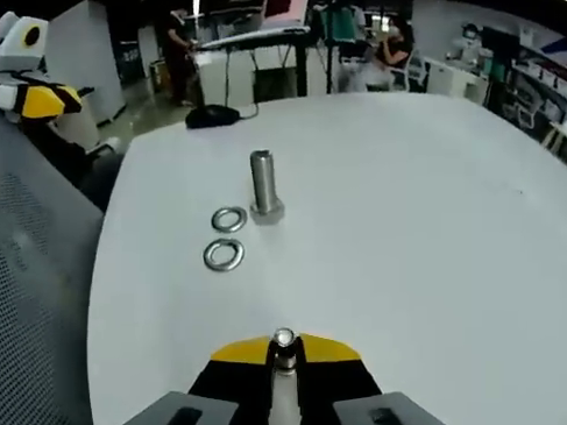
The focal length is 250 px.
<question>Need depth of the small metal washer at (284, 344) from the camera.
A) 0.08 m
B) 0.11 m</question>
<answer>B</answer>
<question>Of point (119, 375) and the stud at (262, 185), which sits deeper in the scene?
A) the stud at (262, 185)
B) point (119, 375)</question>
<answer>A</answer>
<question>Find the depth of point (342, 35).
A) 1.48 m
B) 3.26 m
C) 2.19 m
D) 0.99 m</question>
<answer>A</answer>
<question>how far away is point (103, 119) from the camera in this shot
A) 1.96 m
B) 1.32 m
C) 2.90 m
D) 0.89 m</question>
<answer>C</answer>
<question>how far away is point (476, 190) from the camera in this shot
A) 0.27 m
B) 0.57 m
C) 0.13 m</question>
<answer>A</answer>
